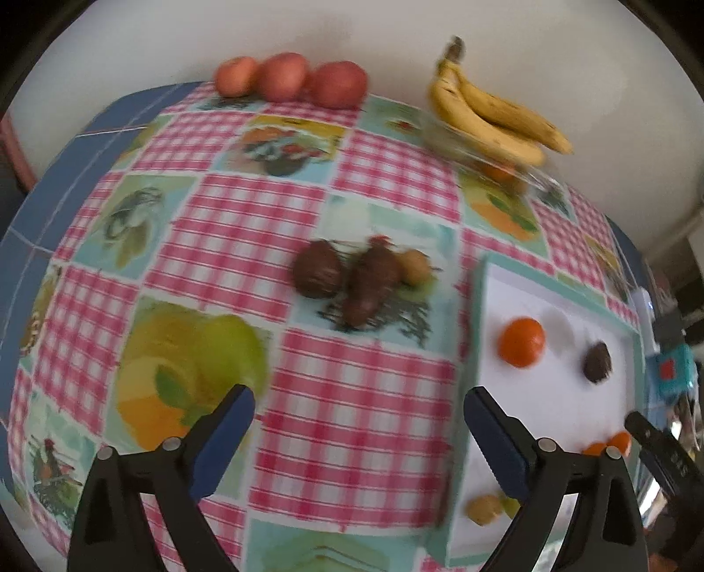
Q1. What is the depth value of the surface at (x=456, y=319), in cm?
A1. approximately 20.0 centimeters

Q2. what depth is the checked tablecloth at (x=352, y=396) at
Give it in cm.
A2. approximately 16.6 centimeters

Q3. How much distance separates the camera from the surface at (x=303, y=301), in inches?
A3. approximately 7.2 inches

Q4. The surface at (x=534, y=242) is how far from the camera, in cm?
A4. approximately 24.6 centimeters

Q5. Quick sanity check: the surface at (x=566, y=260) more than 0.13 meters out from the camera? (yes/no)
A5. yes

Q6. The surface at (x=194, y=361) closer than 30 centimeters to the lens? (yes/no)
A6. yes

